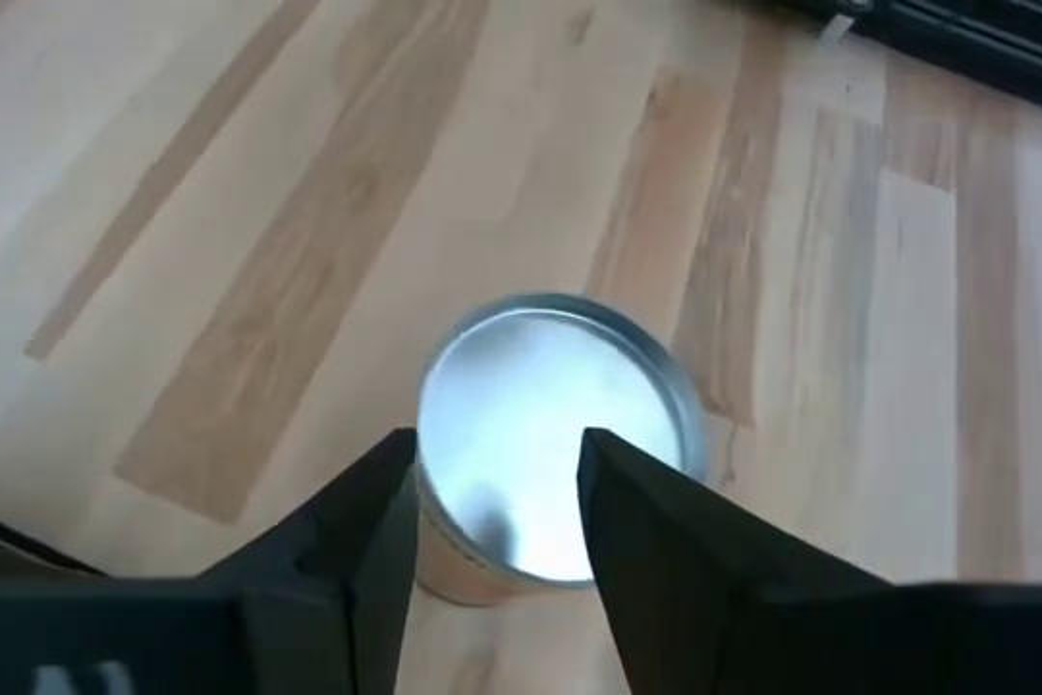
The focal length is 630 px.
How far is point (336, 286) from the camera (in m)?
0.258
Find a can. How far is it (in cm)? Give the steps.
Position in the image: (550, 367)
Opposite edges: (561, 294), (561, 589)
Apparent span = 589 - 294 = 295 px
True span: about 6.8 cm
Depth = focal length * true span / apparent span = 630 * 6.8 / 295 = 14.5 cm
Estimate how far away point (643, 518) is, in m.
0.079
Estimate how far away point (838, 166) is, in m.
0.332
